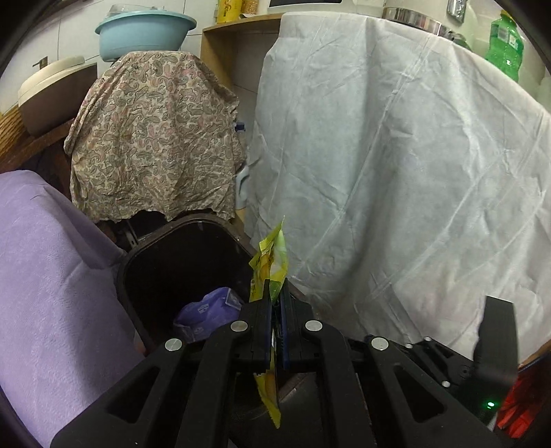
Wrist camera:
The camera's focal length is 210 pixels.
(1) Camera-wise, the dark bin at (186, 255) or point (224, 187), which is closer?
Solution: The dark bin at (186, 255)
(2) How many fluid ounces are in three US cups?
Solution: 24 fluid ounces
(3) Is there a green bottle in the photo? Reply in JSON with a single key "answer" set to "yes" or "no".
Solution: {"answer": "yes"}
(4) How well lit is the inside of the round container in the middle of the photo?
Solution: It is very dark inside, so little detail can be seen there.
(5) How long would a straight line from point (329, 216) to point (153, 248) be? I need it in centimetres.
Solution: 31.8 cm
(6) Find the distance between the purple wrapper at (206, 309) and the dark bin at (186, 255). I need it in centimetres.
Solution: 13.0 cm
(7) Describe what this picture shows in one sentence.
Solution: A black robot gripper holds a thin yellow item near a dark round bin, with cloth-covered surfaces and kitchen-like items around it.
